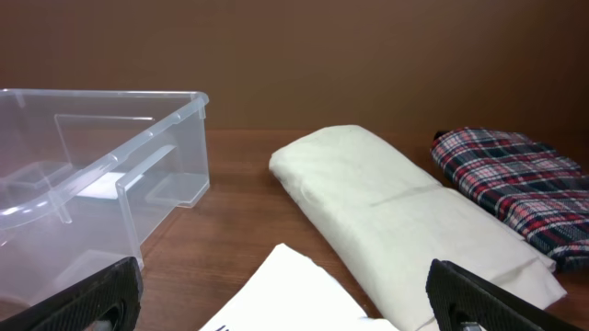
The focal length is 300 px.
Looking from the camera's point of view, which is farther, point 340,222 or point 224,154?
point 224,154

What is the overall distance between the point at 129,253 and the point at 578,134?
0.761 meters

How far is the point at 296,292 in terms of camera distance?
10.52 inches

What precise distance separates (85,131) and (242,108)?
0.276 m

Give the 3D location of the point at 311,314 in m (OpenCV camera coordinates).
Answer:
(0.017, 0.127, 0.250)

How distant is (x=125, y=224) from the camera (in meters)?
0.294

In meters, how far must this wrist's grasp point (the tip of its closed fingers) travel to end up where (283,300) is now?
0.187

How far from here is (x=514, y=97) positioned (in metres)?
0.535

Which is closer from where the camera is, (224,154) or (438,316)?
(438,316)

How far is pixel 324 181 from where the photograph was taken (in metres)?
0.377

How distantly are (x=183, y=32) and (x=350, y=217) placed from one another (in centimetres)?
45.8

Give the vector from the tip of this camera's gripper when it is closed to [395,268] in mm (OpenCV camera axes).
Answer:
(91, 56, 166)

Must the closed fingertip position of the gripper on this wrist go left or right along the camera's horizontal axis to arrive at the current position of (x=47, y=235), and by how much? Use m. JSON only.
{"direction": "left", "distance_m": 0.181}

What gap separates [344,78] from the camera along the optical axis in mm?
556

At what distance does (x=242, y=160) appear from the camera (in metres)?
0.519

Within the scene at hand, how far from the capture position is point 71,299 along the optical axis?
6.5cm

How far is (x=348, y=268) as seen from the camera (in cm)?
29.9

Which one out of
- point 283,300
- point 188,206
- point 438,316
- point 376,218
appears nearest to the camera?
point 438,316

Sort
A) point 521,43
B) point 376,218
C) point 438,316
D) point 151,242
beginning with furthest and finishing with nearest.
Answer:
point 521,43
point 151,242
point 376,218
point 438,316

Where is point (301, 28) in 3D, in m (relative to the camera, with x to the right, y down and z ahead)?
(0.017, -0.238, 0.518)

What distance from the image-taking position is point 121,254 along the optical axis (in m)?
0.296

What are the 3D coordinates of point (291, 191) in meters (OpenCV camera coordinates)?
(-0.001, 0.037, 0.403)

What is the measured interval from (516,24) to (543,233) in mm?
370

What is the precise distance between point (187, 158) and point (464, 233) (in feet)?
1.079

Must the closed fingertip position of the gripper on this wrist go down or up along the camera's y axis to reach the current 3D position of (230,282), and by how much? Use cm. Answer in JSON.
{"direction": "down", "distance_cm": 8.4}

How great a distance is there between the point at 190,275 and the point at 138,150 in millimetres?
138

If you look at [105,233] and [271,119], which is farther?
[271,119]
